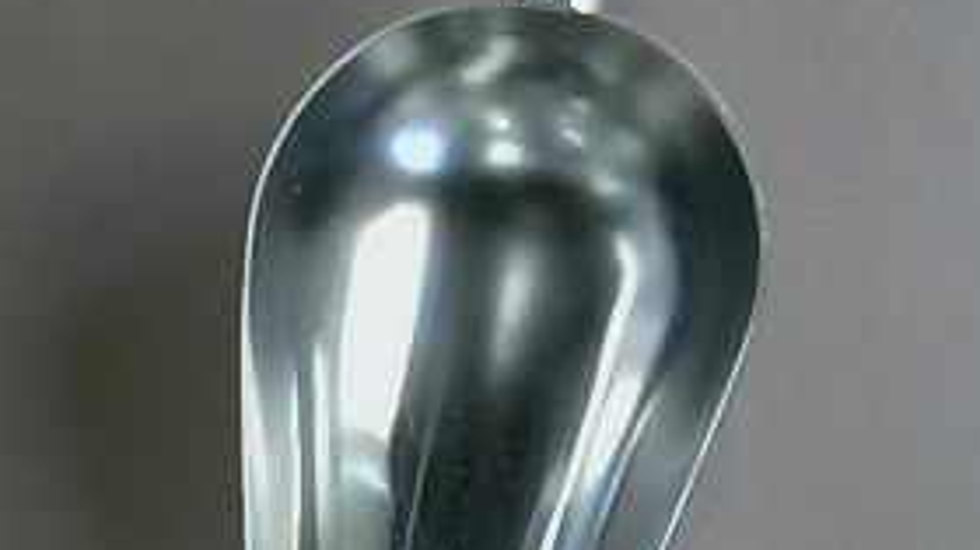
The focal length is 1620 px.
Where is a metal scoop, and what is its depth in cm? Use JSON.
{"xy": [502, 222], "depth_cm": 31.5}
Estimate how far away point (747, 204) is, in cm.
29.7
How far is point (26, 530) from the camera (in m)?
0.33
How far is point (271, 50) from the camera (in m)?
0.34
